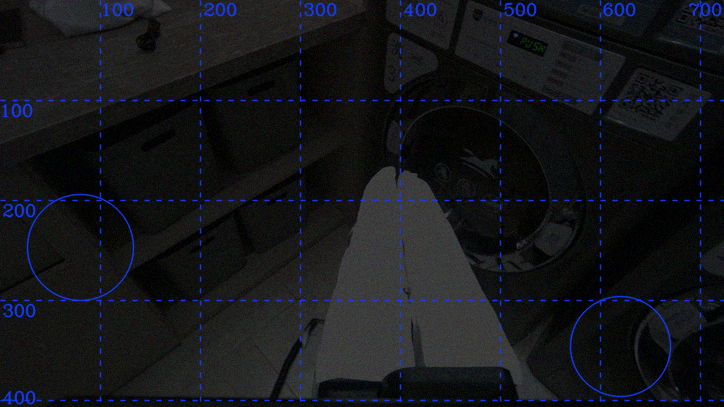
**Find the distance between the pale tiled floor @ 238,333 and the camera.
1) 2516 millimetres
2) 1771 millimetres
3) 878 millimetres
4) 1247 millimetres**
4

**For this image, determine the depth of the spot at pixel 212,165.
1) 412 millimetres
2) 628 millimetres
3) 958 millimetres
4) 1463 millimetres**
3

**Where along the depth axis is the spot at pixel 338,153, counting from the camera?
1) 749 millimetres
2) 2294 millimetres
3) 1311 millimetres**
3

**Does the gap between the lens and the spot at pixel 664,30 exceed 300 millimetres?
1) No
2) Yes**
2

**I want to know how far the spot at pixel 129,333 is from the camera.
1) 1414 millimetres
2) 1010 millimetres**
2

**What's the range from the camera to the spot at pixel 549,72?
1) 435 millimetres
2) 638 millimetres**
2

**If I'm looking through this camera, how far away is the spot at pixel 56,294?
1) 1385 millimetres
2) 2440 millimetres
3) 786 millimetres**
3

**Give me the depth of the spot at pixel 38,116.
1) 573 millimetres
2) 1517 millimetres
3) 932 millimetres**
1

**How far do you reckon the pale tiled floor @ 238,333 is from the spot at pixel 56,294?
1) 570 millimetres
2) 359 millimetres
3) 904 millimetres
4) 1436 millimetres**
1

